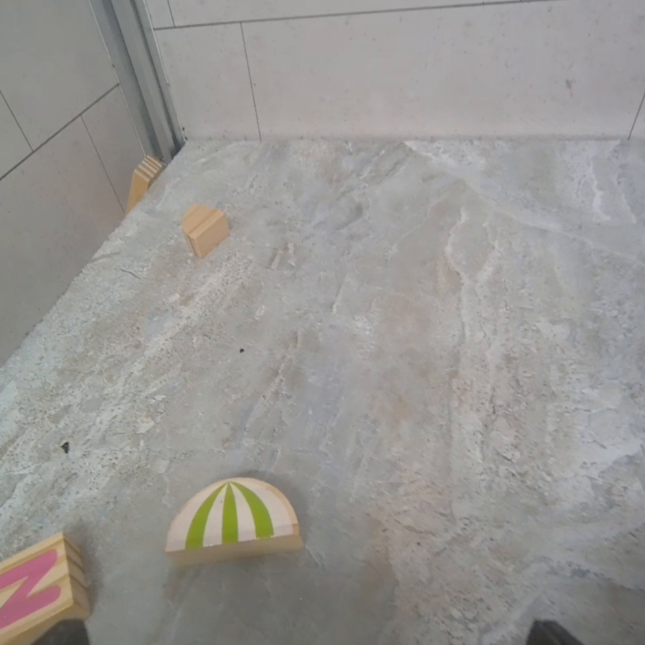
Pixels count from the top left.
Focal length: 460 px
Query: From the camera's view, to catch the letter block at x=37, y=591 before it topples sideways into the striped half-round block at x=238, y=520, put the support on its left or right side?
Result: Right.
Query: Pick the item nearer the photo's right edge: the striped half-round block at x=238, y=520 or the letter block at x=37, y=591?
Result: The striped half-round block.
